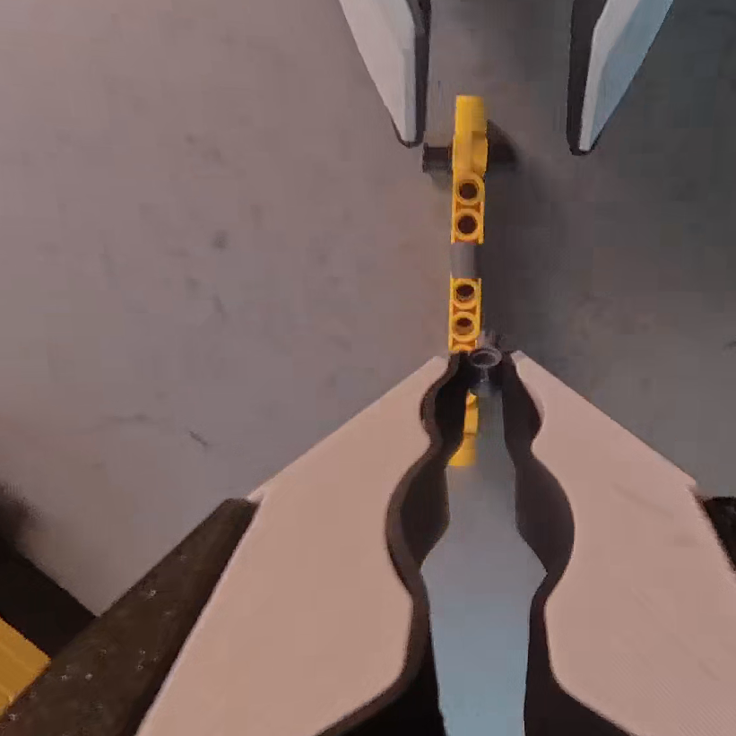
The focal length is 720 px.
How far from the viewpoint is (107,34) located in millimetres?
202

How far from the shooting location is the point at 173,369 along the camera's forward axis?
216mm

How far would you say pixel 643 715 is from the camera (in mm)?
62

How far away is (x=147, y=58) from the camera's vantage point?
20.1 cm

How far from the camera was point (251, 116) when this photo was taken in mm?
200

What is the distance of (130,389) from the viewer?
21.8cm

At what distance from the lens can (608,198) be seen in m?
0.190

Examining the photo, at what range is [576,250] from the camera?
194 millimetres

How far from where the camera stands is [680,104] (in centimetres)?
18.4

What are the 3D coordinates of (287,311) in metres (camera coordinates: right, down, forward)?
(-0.020, -0.014, 0.208)
